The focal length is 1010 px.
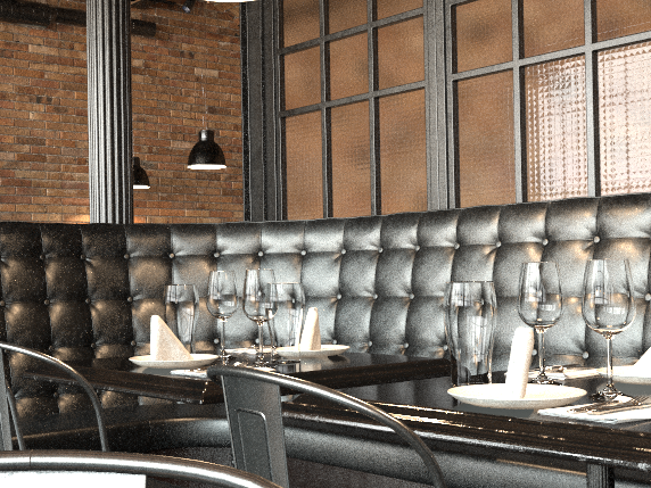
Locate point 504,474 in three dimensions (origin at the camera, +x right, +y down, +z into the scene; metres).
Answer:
(0.45, 0.59, 2.58)

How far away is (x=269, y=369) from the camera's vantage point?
2.39 m

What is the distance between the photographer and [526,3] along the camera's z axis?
384 centimetres

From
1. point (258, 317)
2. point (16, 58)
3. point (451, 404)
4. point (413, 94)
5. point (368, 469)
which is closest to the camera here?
point (451, 404)

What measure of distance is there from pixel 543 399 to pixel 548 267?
43 cm

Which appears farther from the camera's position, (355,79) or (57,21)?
(57,21)

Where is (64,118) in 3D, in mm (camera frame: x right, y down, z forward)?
(-2279, -1093, 8711)

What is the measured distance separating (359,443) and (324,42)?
88.6 inches

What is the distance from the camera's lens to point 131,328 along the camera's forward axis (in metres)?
3.89

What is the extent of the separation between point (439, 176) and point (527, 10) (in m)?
0.72

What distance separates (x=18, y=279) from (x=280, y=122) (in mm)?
1685

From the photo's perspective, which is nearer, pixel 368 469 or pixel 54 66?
pixel 368 469

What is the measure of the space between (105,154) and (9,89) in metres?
4.36

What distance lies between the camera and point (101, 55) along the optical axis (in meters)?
4.48

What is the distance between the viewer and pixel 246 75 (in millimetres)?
5071

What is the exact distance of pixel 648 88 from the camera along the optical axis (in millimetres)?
3463

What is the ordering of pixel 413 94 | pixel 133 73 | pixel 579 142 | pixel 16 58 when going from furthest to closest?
pixel 133 73
pixel 16 58
pixel 413 94
pixel 579 142

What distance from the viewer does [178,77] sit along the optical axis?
31.3 ft

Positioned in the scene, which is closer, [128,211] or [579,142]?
[579,142]

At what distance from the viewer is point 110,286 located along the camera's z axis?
3887 millimetres

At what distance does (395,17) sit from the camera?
431 centimetres

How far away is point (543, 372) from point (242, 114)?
3262 mm

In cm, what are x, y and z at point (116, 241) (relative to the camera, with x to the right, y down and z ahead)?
(-83, -1, 395)
